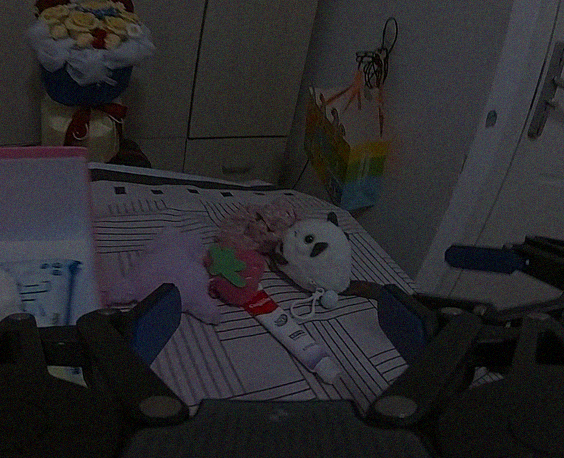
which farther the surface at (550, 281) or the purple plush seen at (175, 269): purple plush seen at (175, 269)
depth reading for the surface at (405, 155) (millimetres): 861
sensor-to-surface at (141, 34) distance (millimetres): 691
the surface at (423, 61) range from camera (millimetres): 781
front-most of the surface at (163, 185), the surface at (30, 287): surface at (30, 287)
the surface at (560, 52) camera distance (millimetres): 634
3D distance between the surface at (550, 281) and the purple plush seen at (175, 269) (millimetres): 313
